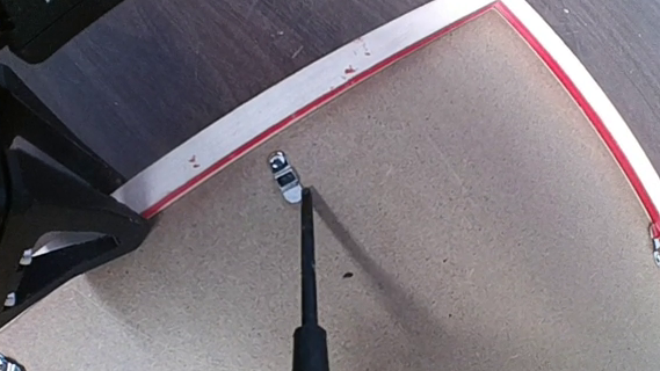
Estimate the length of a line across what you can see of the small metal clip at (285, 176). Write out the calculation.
Physical size ≈ 2.3 cm
Edge pixels: (274, 152), (298, 202)
Size in the image = √((298 - 274)² + (202 - 152)²) = 55 px
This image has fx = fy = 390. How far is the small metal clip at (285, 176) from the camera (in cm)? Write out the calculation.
Distance from the camera = focal length × physical size / size in the image = 390 × 2.3 / 55 = 16.3 cm
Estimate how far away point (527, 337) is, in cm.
14.4
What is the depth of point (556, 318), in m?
0.14
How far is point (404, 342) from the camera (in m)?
0.14
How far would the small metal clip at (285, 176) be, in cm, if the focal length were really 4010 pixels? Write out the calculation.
Distance from the camera = focal length × physical size / size in the image = 4010 × 2.3 / 55 = 167.7 cm
